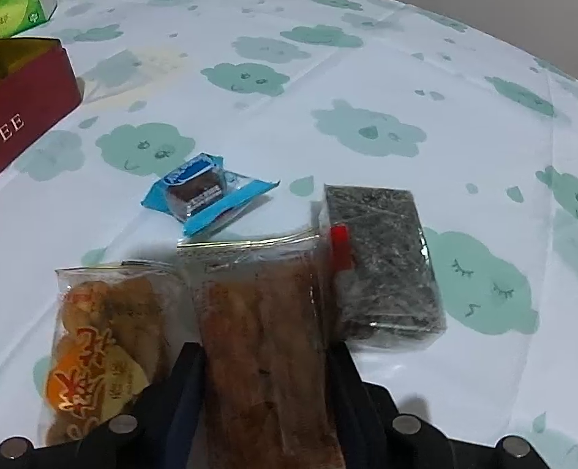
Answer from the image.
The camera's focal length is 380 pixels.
Operator: How far from the point at (x=123, y=356) is the point at (x=300, y=190)?
A) 52 millimeters
B) 12 millimeters
C) 107 millimeters
D) 25 millimeters
Robot: C)
Operator: Give me the depth of the point at (x=300, y=190).
A) 175 millimeters
B) 111 millimeters
Robot: A)
Operator: Do you think the point at (x=123, y=356) or the point at (x=126, y=257) is closer to the camera?
A) the point at (x=123, y=356)
B) the point at (x=126, y=257)
Robot: A)
Operator: I'm wondering how far the point at (x=220, y=354) is from the point at (x=242, y=407). I need it in mm.
Robot: 18 millimeters
